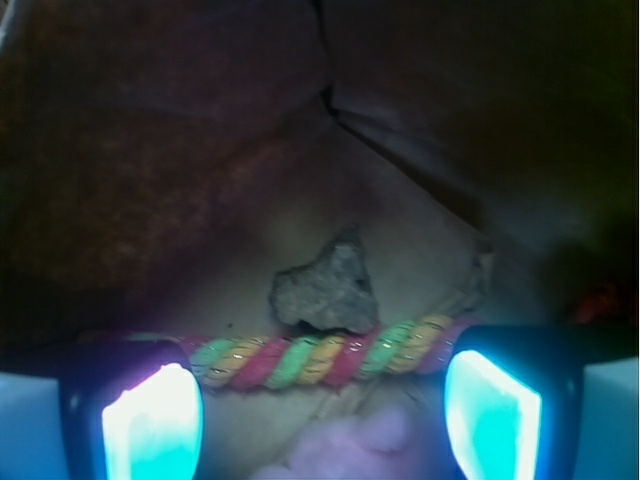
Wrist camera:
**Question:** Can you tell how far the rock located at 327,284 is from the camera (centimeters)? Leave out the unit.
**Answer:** 10.5

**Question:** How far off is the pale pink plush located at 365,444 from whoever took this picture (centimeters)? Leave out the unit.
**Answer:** 9.0

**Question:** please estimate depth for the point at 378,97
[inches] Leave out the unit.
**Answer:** 4.9

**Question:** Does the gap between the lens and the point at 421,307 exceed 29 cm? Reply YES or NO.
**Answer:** NO

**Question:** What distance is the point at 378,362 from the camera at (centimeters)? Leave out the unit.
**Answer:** 10.6

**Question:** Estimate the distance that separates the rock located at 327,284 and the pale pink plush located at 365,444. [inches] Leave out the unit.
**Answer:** 1.8

